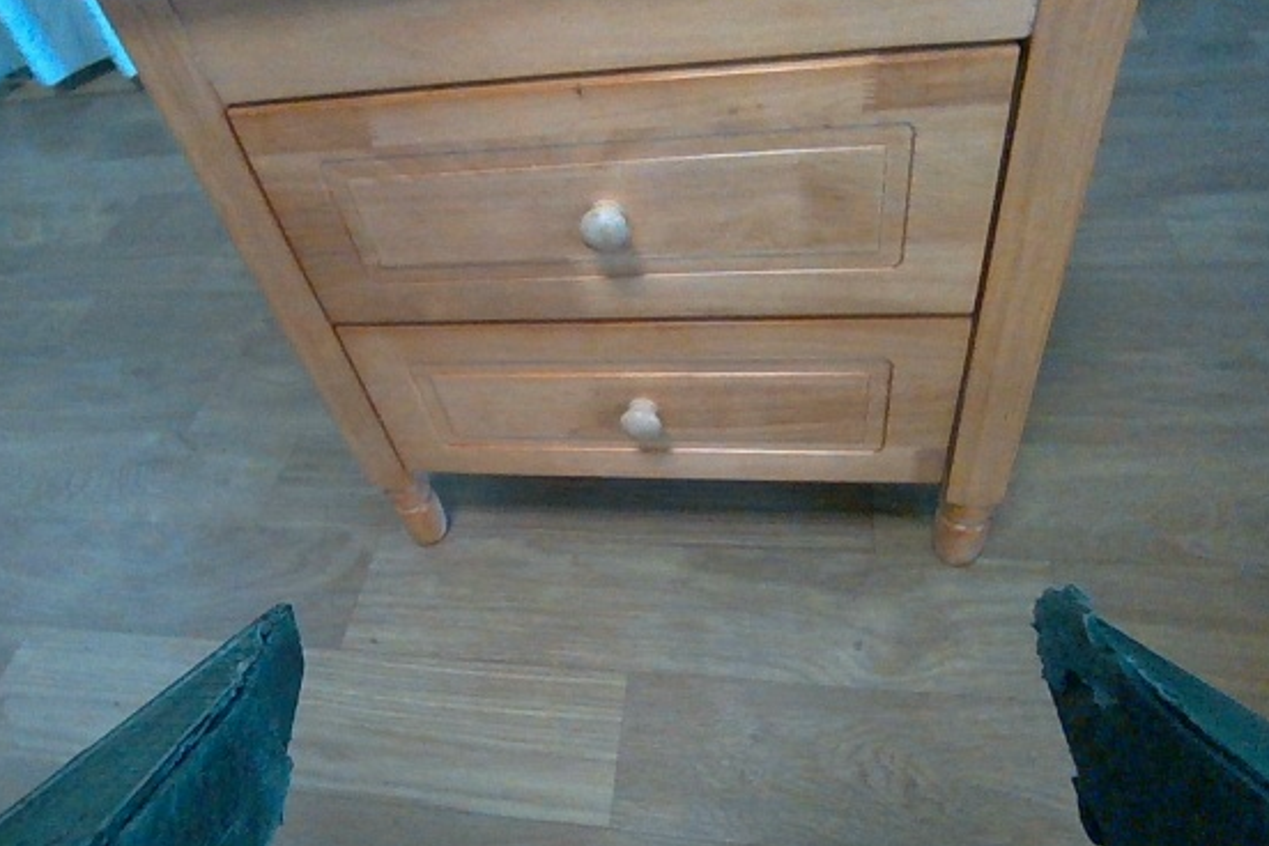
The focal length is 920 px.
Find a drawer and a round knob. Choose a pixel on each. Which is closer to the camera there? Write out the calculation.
Drawer: pixel (766, 398), depth: about 55.0 cm
Round knob: pixel (603, 228), depth: about 45.0 cm
Comparison: 45.0 < 55.0
Closer: round knob
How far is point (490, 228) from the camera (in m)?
0.485
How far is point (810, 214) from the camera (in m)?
0.446
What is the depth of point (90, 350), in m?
1.033
